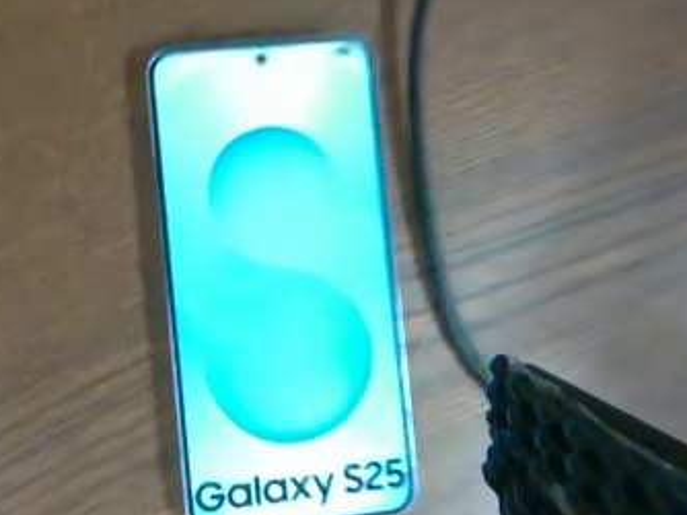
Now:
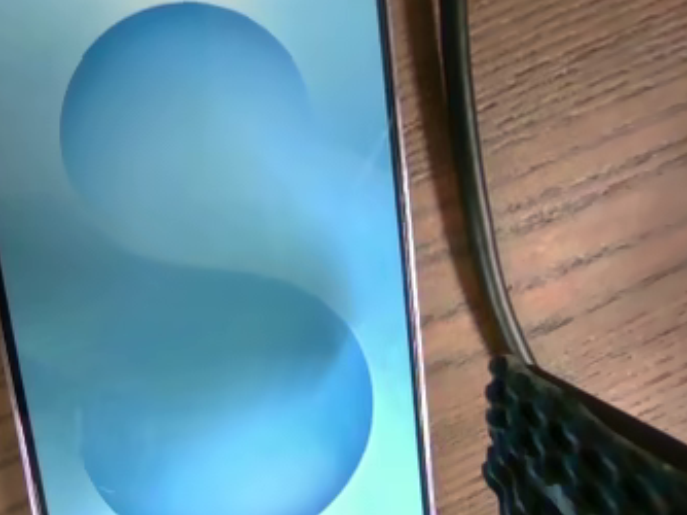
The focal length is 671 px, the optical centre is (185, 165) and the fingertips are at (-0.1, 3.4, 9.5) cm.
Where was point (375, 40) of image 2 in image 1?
[372, 151]
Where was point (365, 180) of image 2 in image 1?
[367, 224]
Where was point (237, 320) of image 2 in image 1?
[296, 298]
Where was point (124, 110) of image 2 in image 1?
[241, 180]
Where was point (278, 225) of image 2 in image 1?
[320, 246]
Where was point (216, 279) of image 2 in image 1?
[285, 274]
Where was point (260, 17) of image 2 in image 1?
[310, 136]
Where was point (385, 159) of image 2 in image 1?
[377, 215]
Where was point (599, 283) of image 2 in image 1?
[512, 300]
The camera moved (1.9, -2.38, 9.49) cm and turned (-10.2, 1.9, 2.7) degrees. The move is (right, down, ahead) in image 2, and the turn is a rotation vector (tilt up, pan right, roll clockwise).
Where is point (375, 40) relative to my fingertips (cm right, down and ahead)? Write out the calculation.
In image 1: (372, 151)
Lens distortion: small
With the camera's turn undone = (372, 151) rotated by (10.2, -1.9, -2.7) degrees = (348, 22)
Disparity in x = 348 - 375 = -27 px
Pixels from centre = 348 - 185 = 163 px
Depth = (focal length · move right - pixels from centre · move ahead) / disparity = (671 · 1.9 - 163 · 9.49) / (-27) = (1274.9 - 1546.87) / (-27) = -271.97 / (-27) = 10.1 cm
Right of the camera = (x - centre x) · depth / focal length = (375 - 185) · 10.1 / 671 = 2.9 cm
Down from the camera = (y - centre y) · depth / focal length = (40 - 165) · 10.1 / 671 = -1.9 cm
From the fingertips = (right, down, depth) - fingertips = (2.9, -1.9, 10.1) - (-0.1, 3.4, 9.5) = (3.0, -5.3, 0.6) cm
Between the fingers? no
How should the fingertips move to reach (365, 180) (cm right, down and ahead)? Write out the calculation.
In image 1: (367, 224)
Lens distortion: small
With the camera's turn undone = (367, 224) rotated by (10.2, -1.9, -2.7) degrees = (343, 96)
Disparity in y = 96 - 180 = -84 px
Pixels from centre = 96 - 165 = -69 px
Depth = (focal length · move down - pixels from centre · move ahead) / disparity = (671 · (-2.38) - (-69) · 9.49) / (-84) = (-1596.98 - (-654.81)) / (-84) = -942.17 / (-84) = 11.2 cm
Right of the camera = (x - centre x) · depth / focal length = (365 - 185) · 11.2 / 671 = 3.0 cm
Down from the camera = (y - centre y) · depth / focal length = (180 - 165) · 11.2 / 671 = 0.3 cm
From the fingertips = (right, down, depth) - fingertips = (3.0, 0.3, 11.2) - (-0.1, 3.4, 9.5) = (3.1, -3.1, 1.7) cm
Between the fingers? no
